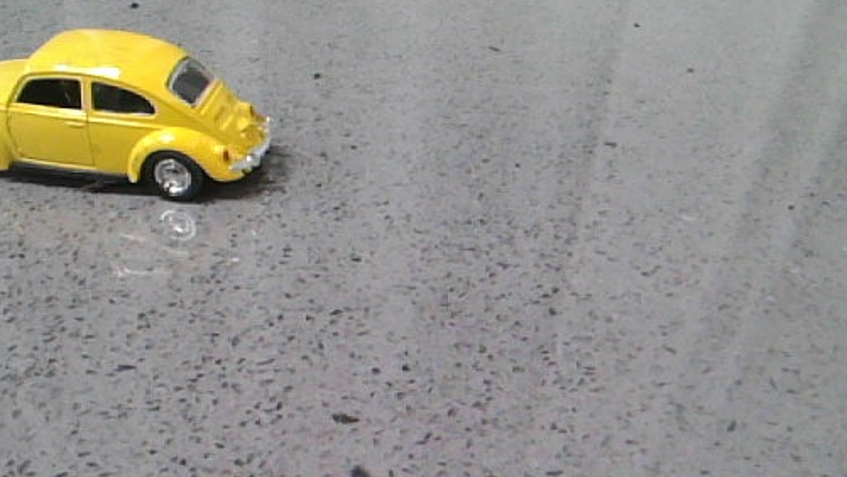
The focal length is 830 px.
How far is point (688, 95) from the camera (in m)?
0.356
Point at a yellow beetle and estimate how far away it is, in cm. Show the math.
Position in the image: (107, 102)
Opposite edges: (90, 170), (106, 31)
Size in the image = sqrt((106 - 90)^2 + (170 - 31)^2) = 140 px
Real size: about 4.6 cm
Depth = focal length * real size / size in the image = 830 * 4.6 / 140 = 27.3 cm
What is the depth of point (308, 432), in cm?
18.6
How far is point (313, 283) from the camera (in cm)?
23.3
